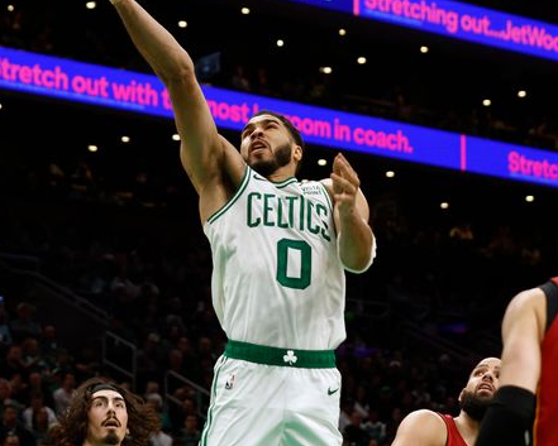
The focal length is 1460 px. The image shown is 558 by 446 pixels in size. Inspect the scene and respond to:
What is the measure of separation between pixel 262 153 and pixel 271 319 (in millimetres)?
774

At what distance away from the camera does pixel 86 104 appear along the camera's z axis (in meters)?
25.6

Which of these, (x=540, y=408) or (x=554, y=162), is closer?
(x=540, y=408)

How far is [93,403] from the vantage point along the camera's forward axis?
7362mm

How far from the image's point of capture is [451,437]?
22.1 ft

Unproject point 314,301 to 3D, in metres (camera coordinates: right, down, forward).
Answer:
(0.15, 0.34, 6.26)

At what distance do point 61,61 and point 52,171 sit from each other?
13.5 ft

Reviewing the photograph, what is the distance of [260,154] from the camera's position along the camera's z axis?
647cm

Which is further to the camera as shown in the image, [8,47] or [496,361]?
[8,47]

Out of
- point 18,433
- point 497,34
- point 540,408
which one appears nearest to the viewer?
point 540,408

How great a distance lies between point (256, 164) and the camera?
648 centimetres

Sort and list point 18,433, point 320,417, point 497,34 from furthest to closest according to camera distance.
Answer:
point 497,34, point 18,433, point 320,417

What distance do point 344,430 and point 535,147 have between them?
1245 centimetres

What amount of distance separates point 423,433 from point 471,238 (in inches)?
1131

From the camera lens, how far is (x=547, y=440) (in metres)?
4.08

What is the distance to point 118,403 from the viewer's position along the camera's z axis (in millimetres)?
7379

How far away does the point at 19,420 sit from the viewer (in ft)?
56.2

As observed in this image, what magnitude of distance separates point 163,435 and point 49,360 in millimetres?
3022

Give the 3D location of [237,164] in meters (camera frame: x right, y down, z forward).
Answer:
(-0.18, -0.25, 6.28)

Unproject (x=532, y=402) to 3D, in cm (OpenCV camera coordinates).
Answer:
(69, 49, 397)

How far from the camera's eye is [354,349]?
26.1 m

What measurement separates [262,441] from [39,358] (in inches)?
563

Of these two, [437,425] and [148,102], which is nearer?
[437,425]
